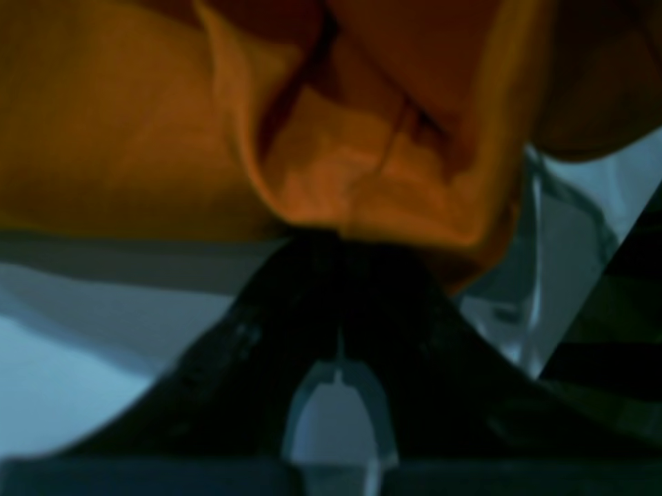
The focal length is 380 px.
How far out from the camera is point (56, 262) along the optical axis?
0.336 ft

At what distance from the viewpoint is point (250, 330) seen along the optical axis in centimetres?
7.1

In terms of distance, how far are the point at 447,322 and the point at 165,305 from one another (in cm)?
8.0

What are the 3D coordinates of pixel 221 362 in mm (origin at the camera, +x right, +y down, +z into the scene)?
(-19, 20, 64)

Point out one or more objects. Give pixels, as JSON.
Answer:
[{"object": "t-shirt", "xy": [103, 131]}]

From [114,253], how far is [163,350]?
0.031 m

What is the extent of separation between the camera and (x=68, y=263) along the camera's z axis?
103 mm

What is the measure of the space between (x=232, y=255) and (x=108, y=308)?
0.118 feet

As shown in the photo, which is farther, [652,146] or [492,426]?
[652,146]

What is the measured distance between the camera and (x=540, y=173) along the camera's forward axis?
0.159 m

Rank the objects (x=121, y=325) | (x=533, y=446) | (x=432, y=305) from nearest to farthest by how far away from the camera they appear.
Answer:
(x=533, y=446)
(x=432, y=305)
(x=121, y=325)

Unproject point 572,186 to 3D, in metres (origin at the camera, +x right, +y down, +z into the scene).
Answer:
(0.109, -0.028, 0.165)

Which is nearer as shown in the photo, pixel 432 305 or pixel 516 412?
pixel 516 412

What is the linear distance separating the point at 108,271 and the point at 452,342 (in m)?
0.093

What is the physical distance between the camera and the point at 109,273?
0.106 metres

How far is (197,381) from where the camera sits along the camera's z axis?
2.41 inches

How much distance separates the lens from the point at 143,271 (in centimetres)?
10.9

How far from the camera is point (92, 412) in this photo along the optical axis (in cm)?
10.1
